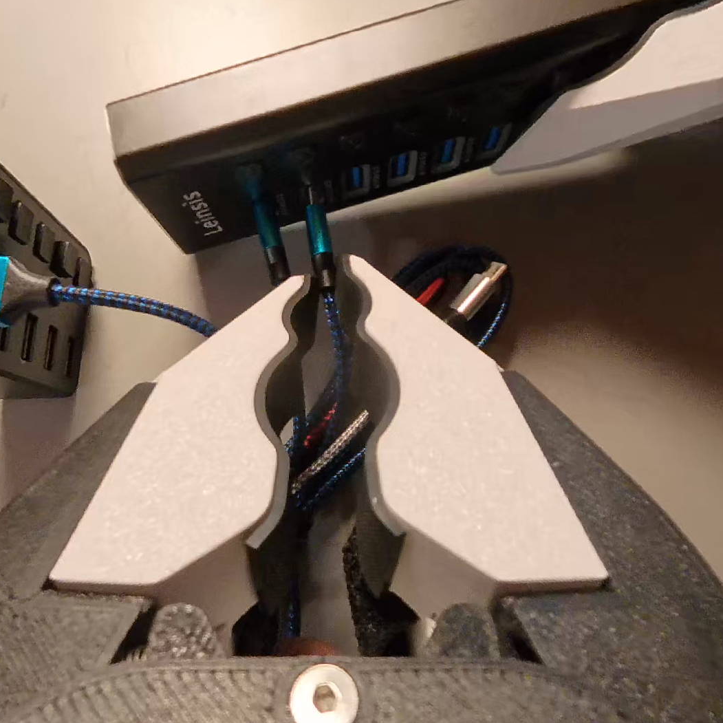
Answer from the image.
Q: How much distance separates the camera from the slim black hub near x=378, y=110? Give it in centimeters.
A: roughly 12.7 cm
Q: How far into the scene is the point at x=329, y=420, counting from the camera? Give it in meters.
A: roughly 0.166 m
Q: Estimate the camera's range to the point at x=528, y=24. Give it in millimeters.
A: roughly 126 mm
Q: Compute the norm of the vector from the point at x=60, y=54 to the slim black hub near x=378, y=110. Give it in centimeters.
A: roughly 14.8 cm
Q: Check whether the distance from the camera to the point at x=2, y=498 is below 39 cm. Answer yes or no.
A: yes
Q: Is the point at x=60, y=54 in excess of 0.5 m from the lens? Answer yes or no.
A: no
